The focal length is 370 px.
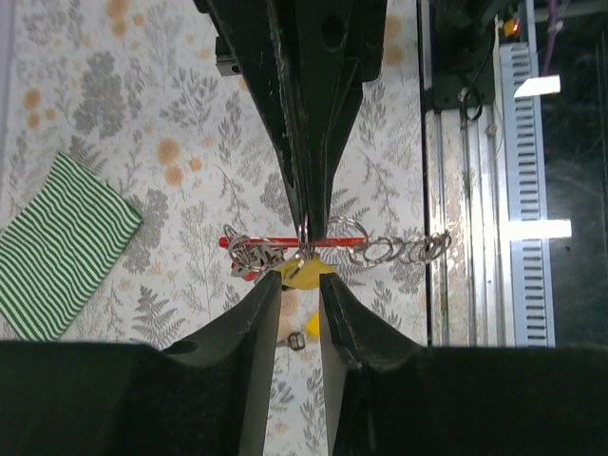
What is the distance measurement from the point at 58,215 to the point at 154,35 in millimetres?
327

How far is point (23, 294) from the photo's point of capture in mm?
592

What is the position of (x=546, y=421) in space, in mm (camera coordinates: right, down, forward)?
(19, 15, 29)

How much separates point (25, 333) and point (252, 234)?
413mm

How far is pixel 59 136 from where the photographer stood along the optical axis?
618mm

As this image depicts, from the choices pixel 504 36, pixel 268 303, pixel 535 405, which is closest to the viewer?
pixel 535 405

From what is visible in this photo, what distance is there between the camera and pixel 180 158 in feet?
1.806

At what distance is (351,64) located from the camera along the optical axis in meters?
0.155

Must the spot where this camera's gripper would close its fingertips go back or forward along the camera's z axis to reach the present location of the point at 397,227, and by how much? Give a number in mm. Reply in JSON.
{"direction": "forward", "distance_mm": 311}

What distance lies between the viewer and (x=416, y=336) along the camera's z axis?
1.454 feet

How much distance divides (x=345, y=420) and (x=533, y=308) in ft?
1.389

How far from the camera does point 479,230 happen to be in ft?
1.428

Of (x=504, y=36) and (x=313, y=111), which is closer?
(x=313, y=111)

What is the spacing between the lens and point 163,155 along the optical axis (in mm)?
559

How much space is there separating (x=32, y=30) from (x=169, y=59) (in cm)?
30.5

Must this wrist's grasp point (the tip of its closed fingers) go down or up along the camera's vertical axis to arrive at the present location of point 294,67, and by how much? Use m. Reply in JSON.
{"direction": "up", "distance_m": 0.075}

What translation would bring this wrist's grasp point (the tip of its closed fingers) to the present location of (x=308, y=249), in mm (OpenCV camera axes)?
(5, -11, 11)

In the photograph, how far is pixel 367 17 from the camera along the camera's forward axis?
0.472 feet

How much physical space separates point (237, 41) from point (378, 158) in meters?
0.374

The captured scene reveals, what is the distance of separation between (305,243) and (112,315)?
0.509m

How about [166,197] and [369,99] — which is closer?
[369,99]

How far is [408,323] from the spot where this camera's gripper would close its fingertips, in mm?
336

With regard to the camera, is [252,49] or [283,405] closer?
[252,49]

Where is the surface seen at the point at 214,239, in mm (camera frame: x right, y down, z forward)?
(-130, 10, 523)

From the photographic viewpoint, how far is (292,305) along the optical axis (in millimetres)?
486

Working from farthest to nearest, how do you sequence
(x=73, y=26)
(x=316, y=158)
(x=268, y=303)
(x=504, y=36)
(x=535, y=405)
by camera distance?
(x=73, y=26), (x=504, y=36), (x=316, y=158), (x=268, y=303), (x=535, y=405)

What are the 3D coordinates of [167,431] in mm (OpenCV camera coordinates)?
(-17, 24, 44)
